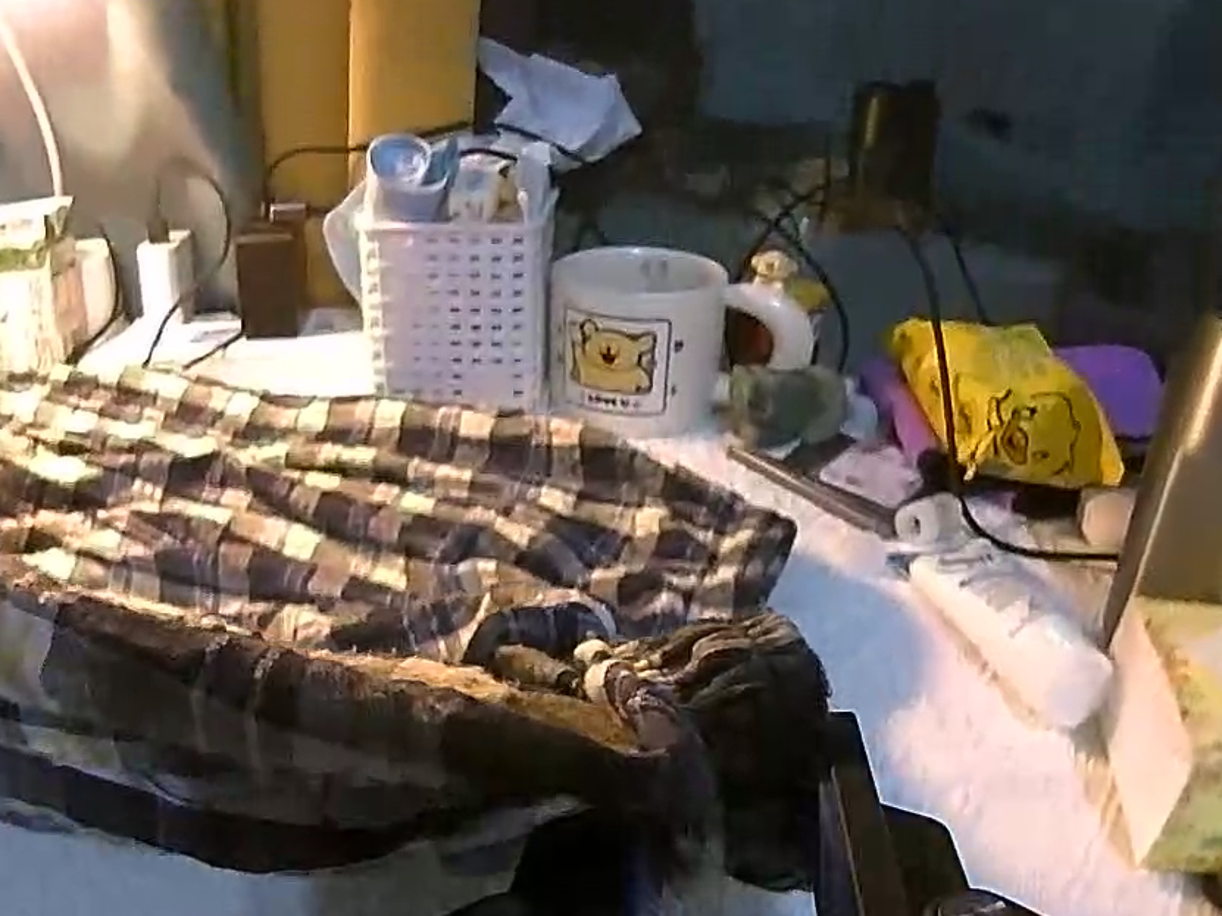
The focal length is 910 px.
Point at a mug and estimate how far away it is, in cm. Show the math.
Position in the image: (634, 313)
Endpoints: (550, 341), (813, 341)
Size in the image = 813 − 550 = 263 px
Real size ≈ 14.2 cm
Distance from the camera = focal length × real size / size in the image = 910 × 14.2 / 263 = 49.1 cm
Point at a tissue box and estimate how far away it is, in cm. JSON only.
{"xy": [1197, 784], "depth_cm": 23.2}
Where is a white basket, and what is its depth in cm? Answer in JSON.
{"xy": [453, 300], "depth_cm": 43.5}
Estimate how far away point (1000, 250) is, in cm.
62.3
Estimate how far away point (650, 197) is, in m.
0.551
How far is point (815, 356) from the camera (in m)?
0.516
